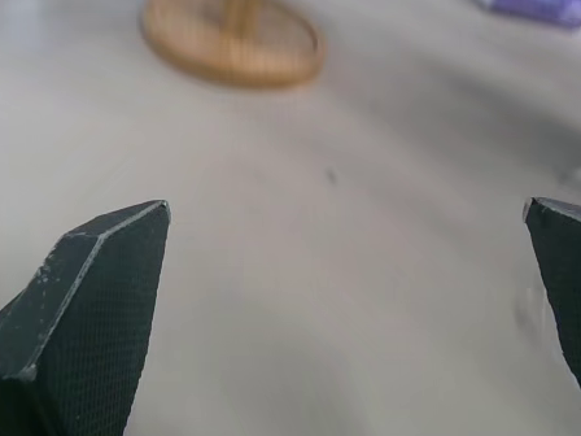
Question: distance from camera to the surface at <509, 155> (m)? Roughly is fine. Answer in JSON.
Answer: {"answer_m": 0.31}

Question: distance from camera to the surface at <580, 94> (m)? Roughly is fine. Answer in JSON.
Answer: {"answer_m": 0.41}

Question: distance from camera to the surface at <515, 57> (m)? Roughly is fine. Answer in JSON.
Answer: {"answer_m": 0.44}

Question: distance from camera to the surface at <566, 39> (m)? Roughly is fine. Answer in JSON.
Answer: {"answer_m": 0.51}

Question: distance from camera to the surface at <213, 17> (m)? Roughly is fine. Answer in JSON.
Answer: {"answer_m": 0.32}

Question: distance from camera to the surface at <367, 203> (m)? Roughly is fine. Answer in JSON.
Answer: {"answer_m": 0.24}

